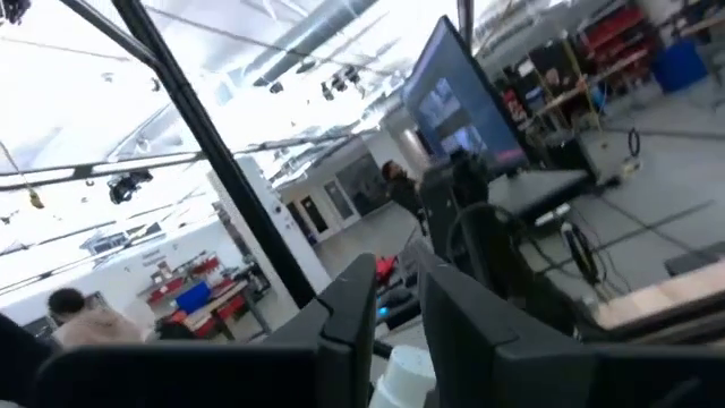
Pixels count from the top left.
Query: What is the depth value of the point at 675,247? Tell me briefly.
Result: The point at 675,247 has a depth from the camera of 217.5 cm.
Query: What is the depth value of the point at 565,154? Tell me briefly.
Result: The point at 565,154 has a depth from the camera of 359.0 cm.
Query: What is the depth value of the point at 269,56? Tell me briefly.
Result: The point at 269,56 has a depth from the camera of 352.6 cm.
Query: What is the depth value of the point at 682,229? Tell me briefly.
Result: The point at 682,229 has a depth from the camera of 229.1 cm.
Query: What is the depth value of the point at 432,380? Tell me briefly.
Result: The point at 432,380 has a depth from the camera of 55.2 cm.
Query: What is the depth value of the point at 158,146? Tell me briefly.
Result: The point at 158,146 has a depth from the camera of 393.1 cm.
